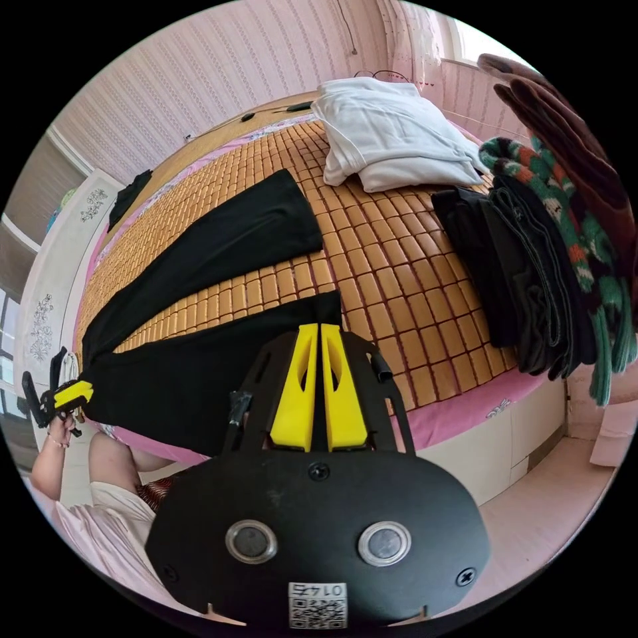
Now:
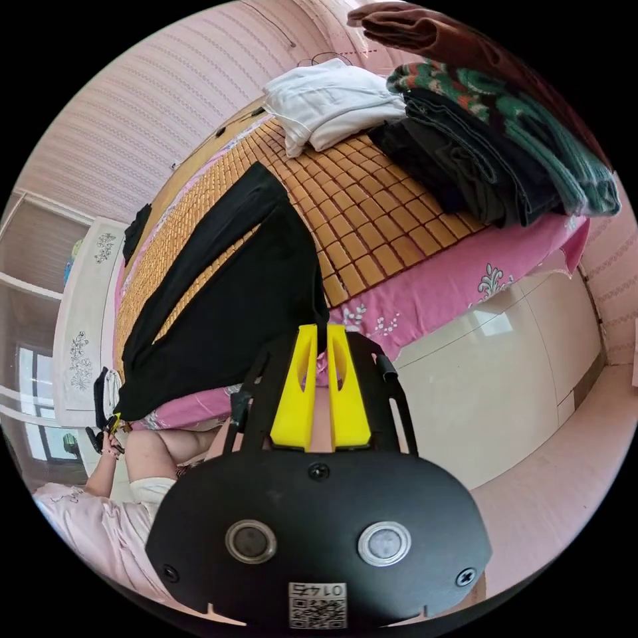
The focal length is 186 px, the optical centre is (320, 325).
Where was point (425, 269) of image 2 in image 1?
[454, 402]
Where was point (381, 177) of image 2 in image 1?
[438, 268]
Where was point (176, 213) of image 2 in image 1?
[172, 196]
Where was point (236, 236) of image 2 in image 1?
[237, 271]
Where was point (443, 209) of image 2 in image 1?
[491, 338]
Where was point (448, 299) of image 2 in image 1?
[460, 426]
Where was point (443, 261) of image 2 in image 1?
[471, 396]
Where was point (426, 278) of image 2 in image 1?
[452, 411]
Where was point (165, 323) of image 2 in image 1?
[131, 337]
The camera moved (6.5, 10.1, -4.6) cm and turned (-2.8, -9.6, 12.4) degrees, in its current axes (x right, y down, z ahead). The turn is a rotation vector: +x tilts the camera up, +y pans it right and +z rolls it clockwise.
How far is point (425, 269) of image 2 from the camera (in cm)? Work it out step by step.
In image 1: (454, 402)
Lens distortion: too large to triangulate
Depth ≈ 17.8 cm
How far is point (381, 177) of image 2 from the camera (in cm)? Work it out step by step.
In image 1: (438, 268)
Lens distortion: too large to triangulate
Depth ≈ 20.7 cm
